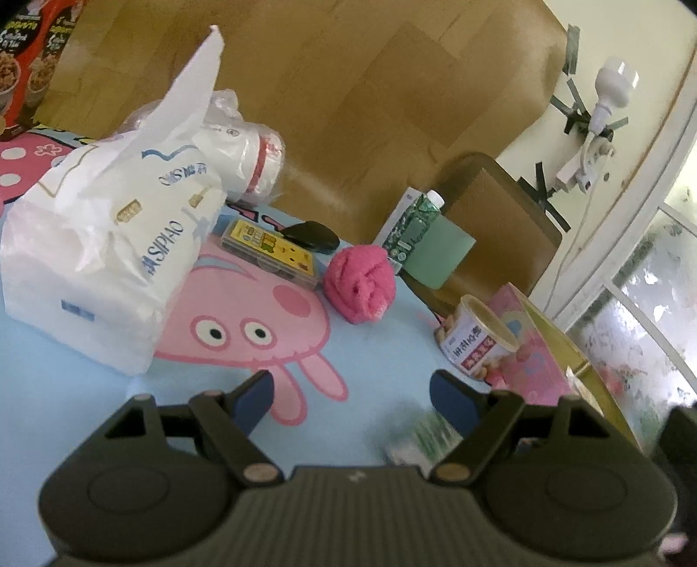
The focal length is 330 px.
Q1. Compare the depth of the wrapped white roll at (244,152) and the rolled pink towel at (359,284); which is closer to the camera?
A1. the rolled pink towel

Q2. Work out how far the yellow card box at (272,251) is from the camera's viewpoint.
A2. approx. 26.2 cm

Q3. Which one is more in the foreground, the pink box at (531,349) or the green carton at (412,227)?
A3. the pink box

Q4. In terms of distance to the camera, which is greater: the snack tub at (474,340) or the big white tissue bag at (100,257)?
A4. the snack tub

